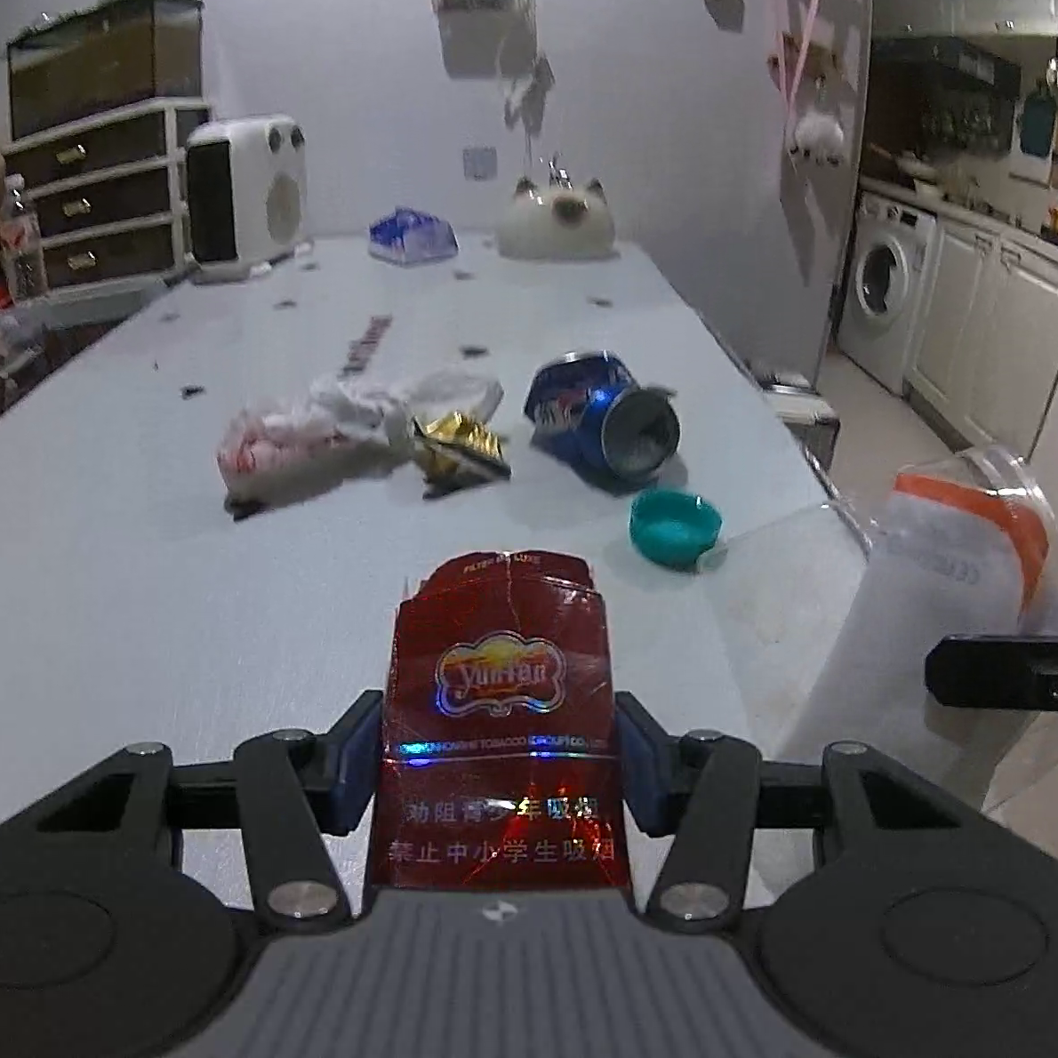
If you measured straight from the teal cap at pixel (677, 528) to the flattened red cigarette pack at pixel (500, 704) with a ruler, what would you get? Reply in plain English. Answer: Estimated: 247 millimeters.
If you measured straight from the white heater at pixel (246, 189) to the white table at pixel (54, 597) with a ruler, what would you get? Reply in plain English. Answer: Estimated: 682 millimeters.
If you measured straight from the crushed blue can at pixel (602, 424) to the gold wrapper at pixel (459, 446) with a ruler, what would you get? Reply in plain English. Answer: Estimated: 87 millimeters.
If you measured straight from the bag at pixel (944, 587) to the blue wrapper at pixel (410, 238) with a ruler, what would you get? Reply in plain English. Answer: Estimated: 853 millimeters.
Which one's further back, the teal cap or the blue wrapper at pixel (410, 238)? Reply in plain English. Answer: The blue wrapper is the farther one.
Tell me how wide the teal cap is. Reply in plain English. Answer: My estimate is 50 millimeters.
